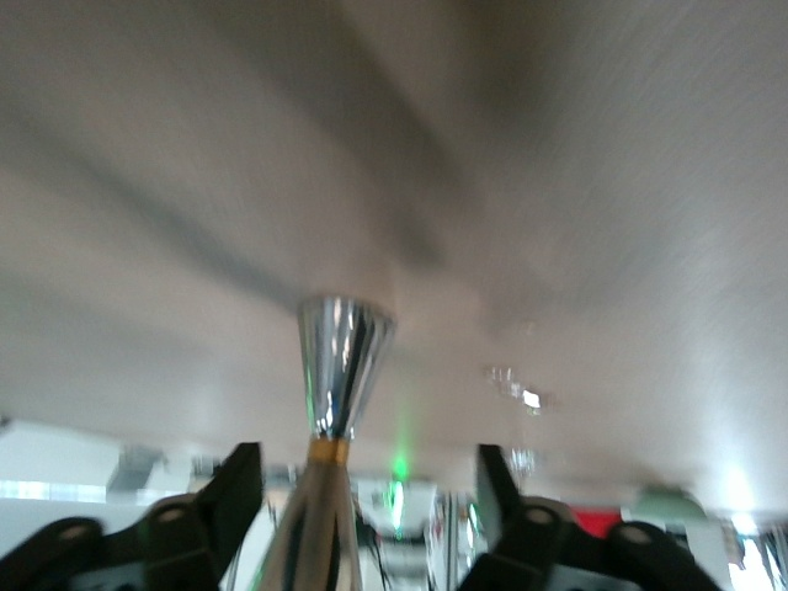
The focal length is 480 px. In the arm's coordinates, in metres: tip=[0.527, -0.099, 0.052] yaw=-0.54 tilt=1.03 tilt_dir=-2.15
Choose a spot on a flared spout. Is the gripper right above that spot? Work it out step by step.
Flared spout: pixel (339, 356)
Where the gripper would land: (367, 481)
Error right in the picture: about -0.013 m
Error up in the picture: about 0.006 m
Picture right, in the arm's axes = (cos(yaw), sin(yaw)) = (cos(-0.54), sin(-0.54)) = (0.858, -0.514)
Picture up, in the arm's axes = (-sin(yaw), cos(yaw)) = (0.514, 0.858)
Move = error right * picture right + error up * picture up = -0.013 * (0.858, -0.514) + 0.006 * (0.514, 0.858) = (-0.008, 0.012) m
New position = tip + move = (0.527, -0.099) + (-0.008, 0.012) = (0.519, -0.087) m
Length of the move = sqrt((-0.008)^2 + 0.012^2) = 0.014 m
Lined up (within 0.02 m)? 0.014 < 0.02, so yes
